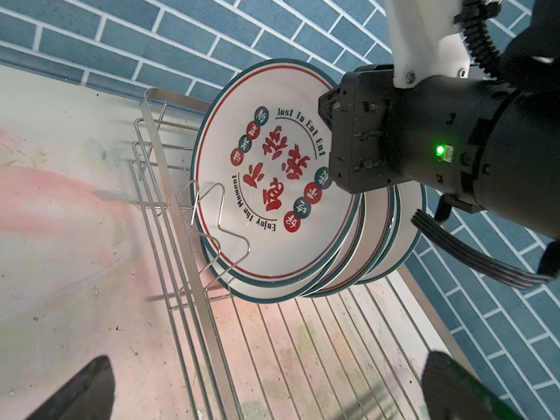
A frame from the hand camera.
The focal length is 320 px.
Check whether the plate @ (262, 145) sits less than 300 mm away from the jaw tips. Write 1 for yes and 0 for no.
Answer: 1
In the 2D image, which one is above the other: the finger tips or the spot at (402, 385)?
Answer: The finger tips.
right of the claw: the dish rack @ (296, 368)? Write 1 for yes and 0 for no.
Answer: 1
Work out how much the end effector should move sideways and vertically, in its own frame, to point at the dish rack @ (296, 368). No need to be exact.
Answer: 1 in right, 10 in down.
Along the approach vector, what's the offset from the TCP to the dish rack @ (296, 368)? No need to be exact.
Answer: ~7 in.
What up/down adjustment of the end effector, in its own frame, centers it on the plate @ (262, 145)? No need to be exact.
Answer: 1 in down.
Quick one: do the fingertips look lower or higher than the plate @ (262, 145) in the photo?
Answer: Lower.
